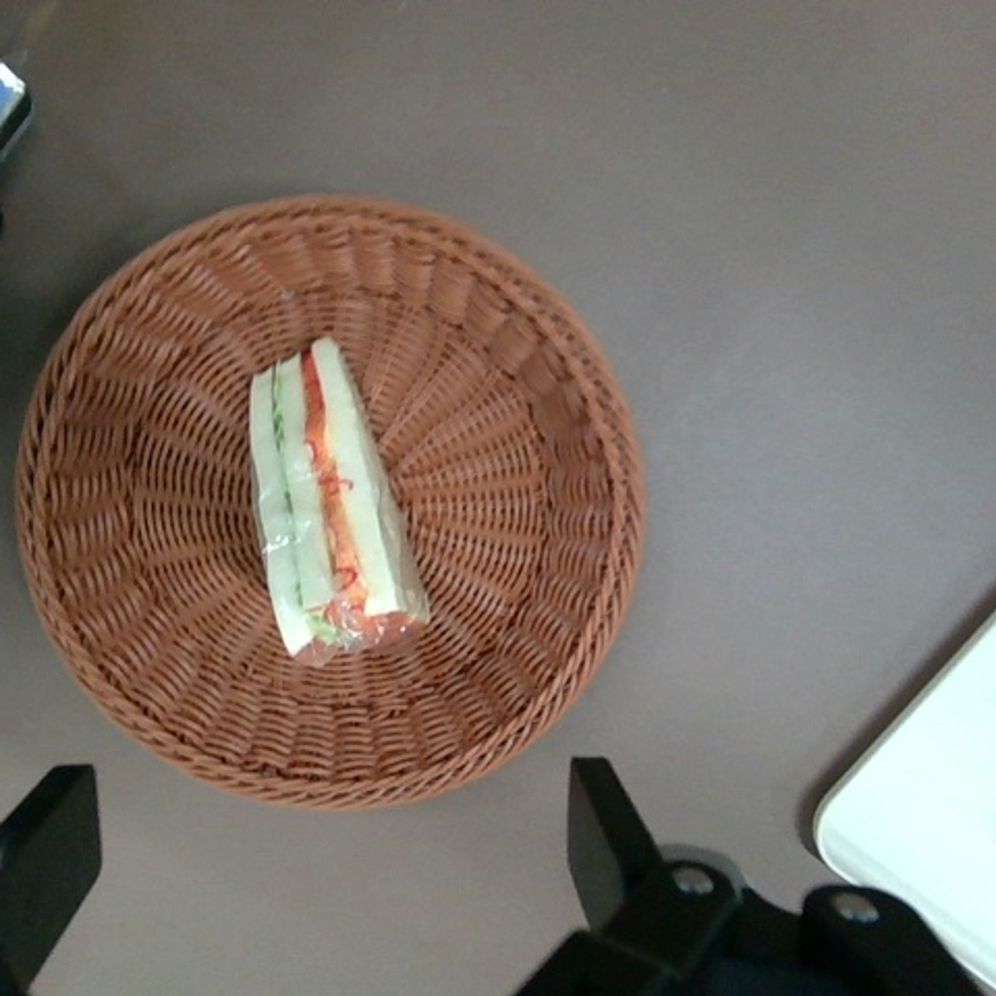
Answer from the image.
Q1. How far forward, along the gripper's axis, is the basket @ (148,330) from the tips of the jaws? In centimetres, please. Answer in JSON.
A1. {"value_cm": 23.4}

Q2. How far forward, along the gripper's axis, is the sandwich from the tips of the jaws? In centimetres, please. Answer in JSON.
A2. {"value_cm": 17.6}

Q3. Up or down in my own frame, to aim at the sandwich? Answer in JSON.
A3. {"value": "up"}

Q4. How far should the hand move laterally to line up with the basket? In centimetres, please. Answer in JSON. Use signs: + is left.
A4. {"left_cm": 12.5}

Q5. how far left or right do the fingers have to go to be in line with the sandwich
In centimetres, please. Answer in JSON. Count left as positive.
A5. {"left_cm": 3.5}

